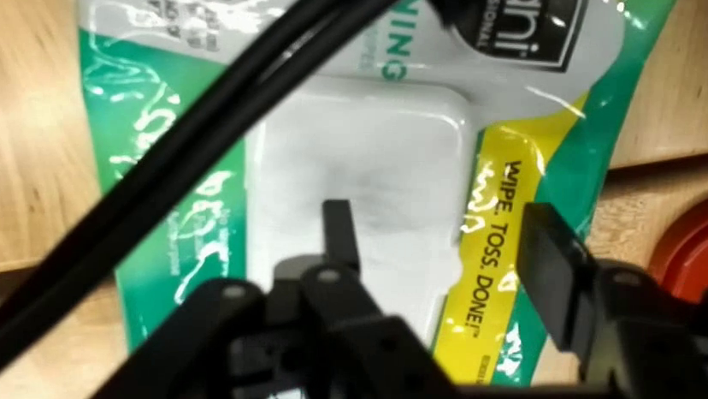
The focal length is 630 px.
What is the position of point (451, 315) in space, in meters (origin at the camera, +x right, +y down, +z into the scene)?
(0.031, 0.037, 0.202)

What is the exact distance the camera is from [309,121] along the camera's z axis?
16.0cm

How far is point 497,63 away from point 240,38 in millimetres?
63

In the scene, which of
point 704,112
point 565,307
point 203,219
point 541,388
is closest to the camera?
point 541,388

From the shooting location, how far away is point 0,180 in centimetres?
21.1

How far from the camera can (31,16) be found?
0.595 ft

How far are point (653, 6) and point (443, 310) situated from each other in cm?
10.3

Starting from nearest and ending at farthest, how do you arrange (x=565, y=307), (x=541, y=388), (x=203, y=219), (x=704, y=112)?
(x=541, y=388) → (x=565, y=307) → (x=203, y=219) → (x=704, y=112)

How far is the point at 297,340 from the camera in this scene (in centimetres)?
11.8

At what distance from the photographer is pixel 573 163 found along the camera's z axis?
0.587 ft

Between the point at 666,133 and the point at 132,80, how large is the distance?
0.635 feet

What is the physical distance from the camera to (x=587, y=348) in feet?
0.458

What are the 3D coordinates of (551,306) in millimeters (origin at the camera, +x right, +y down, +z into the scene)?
(48, 26, 155)

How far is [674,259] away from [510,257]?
0.117 m

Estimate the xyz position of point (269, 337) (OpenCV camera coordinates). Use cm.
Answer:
(-1.6, 2.5, 11.6)

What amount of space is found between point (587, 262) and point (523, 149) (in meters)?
0.044

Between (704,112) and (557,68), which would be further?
(704,112)

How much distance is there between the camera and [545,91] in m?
0.163

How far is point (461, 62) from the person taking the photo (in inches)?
6.14

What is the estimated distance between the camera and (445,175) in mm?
169

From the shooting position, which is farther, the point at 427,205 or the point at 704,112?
the point at 704,112

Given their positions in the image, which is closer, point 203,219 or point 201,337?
point 201,337
